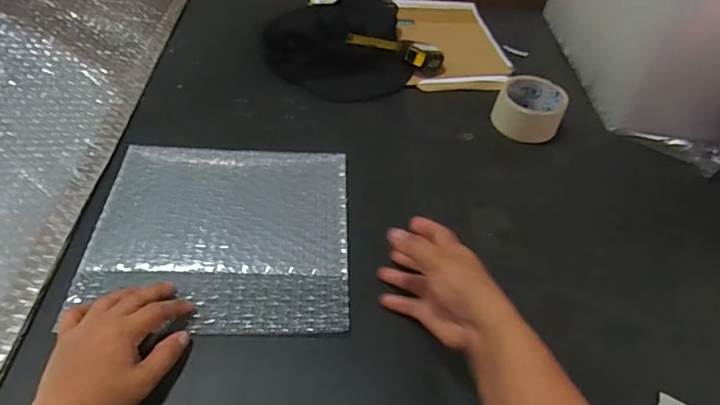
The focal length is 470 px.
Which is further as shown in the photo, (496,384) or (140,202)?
(140,202)

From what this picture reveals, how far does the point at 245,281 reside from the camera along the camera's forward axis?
1.477ft

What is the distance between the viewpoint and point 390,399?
40.7 centimetres

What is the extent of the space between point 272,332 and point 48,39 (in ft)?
1.66

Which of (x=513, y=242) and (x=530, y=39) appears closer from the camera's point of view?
(x=513, y=242)

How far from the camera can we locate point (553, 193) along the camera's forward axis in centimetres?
56.5

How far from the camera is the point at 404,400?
0.40m

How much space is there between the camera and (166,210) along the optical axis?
491mm

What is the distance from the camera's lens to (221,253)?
46.4 centimetres

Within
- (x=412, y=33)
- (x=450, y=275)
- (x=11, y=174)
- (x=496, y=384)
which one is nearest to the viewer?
(x=496, y=384)

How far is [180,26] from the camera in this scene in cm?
76.0

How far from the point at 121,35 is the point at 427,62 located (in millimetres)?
447

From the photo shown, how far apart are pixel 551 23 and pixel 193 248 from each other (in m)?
0.73

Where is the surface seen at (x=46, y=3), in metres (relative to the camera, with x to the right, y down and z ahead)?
(-0.438, -0.278, 0.659)

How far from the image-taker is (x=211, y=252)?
46.3 cm

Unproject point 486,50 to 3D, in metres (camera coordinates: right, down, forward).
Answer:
(0.205, -0.247, 0.773)

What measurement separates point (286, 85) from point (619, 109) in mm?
458

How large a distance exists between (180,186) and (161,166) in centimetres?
4.0

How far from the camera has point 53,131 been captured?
541 mm

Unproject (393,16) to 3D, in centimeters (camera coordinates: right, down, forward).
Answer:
(5.2, -29.3, 75.0)

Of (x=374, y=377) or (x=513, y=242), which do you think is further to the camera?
(x=513, y=242)

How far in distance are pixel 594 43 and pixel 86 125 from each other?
0.70m

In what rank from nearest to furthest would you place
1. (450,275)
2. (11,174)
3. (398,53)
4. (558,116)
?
(450,275) → (11,174) → (558,116) → (398,53)
